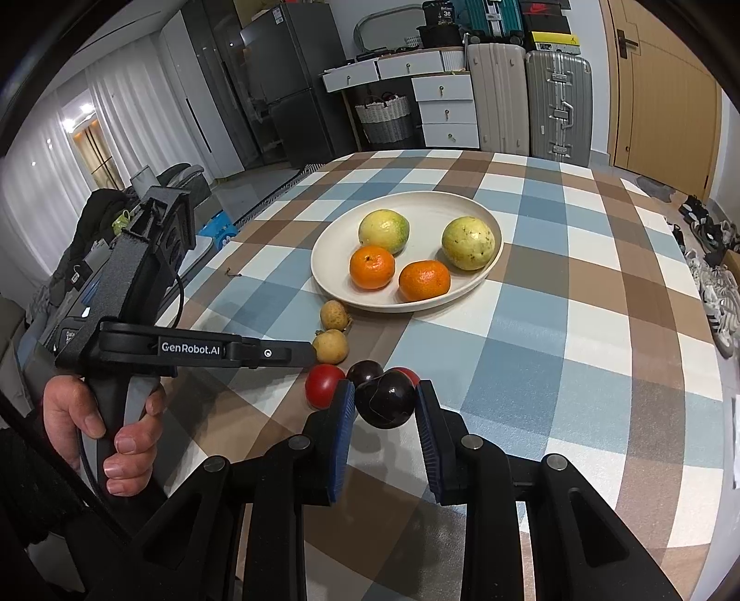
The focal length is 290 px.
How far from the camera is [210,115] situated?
2.361m

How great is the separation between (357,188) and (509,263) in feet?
0.999

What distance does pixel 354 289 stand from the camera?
0.894ft

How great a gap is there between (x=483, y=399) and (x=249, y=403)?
0.187 metres

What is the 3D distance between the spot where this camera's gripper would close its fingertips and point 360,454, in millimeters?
72

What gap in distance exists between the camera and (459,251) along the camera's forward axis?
0.758 ft

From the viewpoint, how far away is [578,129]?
3.385ft

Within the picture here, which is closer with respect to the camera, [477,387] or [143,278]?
[143,278]

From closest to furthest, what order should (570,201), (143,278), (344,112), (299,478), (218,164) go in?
(299,478), (143,278), (570,201), (344,112), (218,164)

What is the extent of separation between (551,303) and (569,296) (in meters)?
0.023

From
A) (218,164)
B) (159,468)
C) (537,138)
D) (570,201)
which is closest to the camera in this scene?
(159,468)

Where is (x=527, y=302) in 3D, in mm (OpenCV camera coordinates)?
(126, -15, 225)

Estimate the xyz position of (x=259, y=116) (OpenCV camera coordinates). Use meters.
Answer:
(-1.305, -2.156, 2.219)

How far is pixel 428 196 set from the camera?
331 millimetres

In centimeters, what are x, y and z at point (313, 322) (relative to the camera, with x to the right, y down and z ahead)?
(-6.5, 0.2, 26.3)

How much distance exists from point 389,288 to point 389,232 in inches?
2.11

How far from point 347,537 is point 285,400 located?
11.7cm

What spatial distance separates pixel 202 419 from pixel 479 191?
1.462 feet

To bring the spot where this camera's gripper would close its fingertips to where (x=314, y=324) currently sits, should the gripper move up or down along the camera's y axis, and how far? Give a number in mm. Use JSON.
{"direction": "up", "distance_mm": 32}

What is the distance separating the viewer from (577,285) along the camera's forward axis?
224 millimetres

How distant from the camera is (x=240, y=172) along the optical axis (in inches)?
120.28

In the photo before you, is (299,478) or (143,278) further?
(143,278)

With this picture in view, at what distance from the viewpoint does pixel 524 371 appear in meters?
0.187

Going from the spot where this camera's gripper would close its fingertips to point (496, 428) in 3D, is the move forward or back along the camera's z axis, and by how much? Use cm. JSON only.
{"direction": "forward", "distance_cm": 3.7}

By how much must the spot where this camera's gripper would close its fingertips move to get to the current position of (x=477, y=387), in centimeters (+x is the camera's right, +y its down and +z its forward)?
(6.5, 1.1, 5.9)

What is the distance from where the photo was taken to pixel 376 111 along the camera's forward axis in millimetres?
1575
